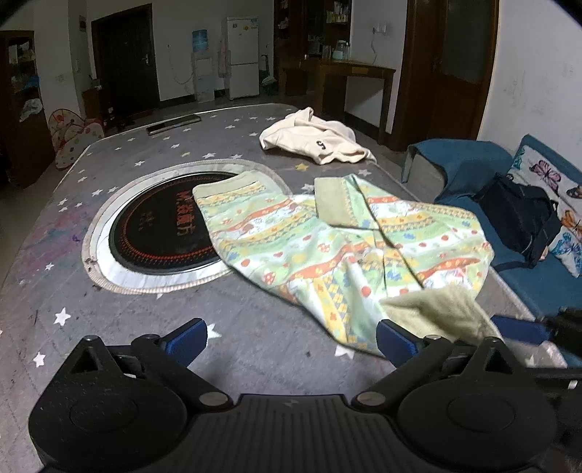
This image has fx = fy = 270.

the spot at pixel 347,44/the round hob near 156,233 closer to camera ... the round hob near 156,233
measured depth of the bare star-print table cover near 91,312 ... 0.22 metres
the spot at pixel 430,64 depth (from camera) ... 1.61 metres
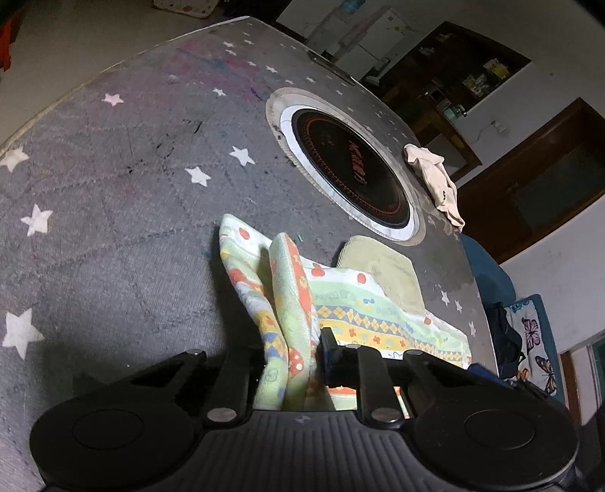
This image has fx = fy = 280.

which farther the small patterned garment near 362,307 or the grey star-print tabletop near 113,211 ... the small patterned garment
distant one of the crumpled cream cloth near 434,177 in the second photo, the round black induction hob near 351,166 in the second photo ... the crumpled cream cloth
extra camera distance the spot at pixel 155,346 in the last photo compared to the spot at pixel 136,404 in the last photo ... 0.07 metres
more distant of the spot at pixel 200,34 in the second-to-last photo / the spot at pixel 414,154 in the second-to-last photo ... the spot at pixel 200,34 in the second-to-last photo
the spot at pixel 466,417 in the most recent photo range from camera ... 0.05 metres
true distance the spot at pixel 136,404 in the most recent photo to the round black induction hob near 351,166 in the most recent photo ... 0.38 metres
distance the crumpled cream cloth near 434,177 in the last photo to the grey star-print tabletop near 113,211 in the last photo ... 0.58 metres
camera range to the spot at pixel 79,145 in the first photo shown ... 2.13 metres
